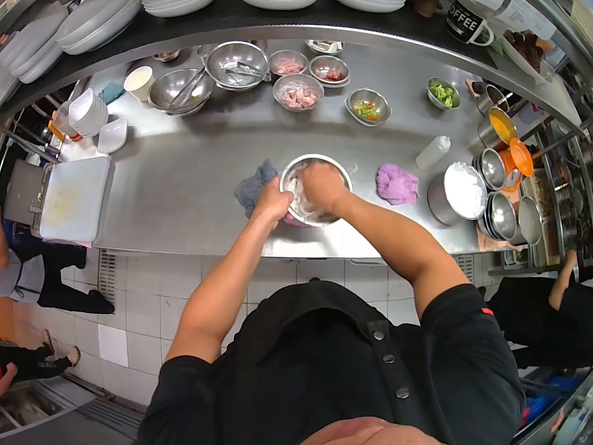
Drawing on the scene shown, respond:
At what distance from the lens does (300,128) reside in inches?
33.91

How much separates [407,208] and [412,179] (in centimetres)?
10.1

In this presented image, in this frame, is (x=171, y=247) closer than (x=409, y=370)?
No

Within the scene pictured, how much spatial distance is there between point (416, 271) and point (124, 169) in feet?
3.285

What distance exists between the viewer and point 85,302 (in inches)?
59.52

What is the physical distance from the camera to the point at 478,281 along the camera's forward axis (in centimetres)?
175.1

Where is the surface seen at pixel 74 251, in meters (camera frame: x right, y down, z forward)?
(-1.894, 0.255, 1.530)

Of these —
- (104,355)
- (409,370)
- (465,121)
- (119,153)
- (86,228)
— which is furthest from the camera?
(104,355)

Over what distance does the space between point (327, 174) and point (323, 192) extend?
0.149 feet

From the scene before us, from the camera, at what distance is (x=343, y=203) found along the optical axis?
19.57 inches

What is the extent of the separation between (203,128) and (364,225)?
2.273 feet

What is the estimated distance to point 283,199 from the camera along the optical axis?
1.671 ft

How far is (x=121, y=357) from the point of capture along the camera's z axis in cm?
141.4

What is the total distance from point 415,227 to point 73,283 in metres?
2.519

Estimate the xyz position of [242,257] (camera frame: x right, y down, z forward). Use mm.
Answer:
(-96, 63, 440)

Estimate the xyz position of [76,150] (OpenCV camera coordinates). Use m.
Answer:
(-1.036, -0.345, 0.822)

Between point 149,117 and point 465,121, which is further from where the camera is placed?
point 465,121

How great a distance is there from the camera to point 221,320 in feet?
1.327

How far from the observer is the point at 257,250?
47.5 centimetres

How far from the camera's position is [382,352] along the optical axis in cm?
25.8

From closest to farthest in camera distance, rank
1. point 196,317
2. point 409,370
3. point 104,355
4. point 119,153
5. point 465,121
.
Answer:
point 409,370
point 196,317
point 119,153
point 465,121
point 104,355

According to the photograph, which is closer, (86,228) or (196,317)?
(196,317)

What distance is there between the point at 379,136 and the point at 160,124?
2.841ft
